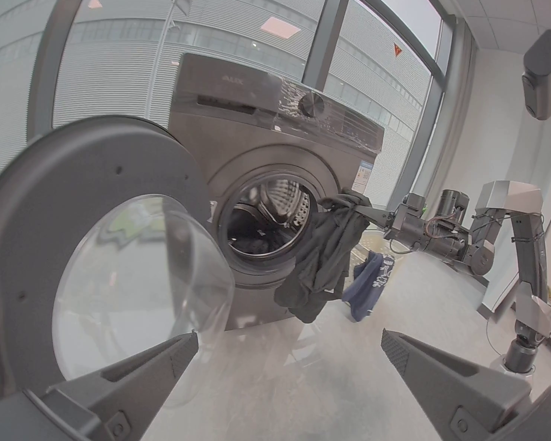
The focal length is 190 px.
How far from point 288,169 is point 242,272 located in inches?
12.89

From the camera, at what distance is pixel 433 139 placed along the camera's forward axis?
5.306 feet

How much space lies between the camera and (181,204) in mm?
285

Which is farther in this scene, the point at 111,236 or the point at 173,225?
the point at 173,225

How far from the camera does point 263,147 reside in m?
0.434

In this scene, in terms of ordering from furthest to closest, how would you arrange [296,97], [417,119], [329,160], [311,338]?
[417,119], [311,338], [329,160], [296,97]

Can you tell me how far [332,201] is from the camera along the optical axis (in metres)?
0.365

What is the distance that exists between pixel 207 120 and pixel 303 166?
0.258 m

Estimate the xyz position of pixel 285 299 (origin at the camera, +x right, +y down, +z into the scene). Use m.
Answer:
(0.023, 0.182, 0.425)

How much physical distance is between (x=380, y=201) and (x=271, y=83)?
79.29 inches

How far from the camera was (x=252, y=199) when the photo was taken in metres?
0.783

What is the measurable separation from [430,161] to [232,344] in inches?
93.62

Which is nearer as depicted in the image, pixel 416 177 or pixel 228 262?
pixel 228 262

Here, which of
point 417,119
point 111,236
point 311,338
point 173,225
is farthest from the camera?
point 417,119

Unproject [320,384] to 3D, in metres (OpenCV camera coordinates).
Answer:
(0.154, 0.579, 0.532)

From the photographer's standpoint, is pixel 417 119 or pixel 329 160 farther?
pixel 417 119

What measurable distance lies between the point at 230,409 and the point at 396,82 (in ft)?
7.826

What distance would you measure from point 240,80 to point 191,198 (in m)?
0.255

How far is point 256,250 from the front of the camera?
0.676 meters

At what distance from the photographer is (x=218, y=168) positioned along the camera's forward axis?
414 mm

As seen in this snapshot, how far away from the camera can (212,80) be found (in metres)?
0.320

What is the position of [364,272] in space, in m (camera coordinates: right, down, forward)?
(0.403, 0.234, 0.807)

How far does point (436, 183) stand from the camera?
1782 mm
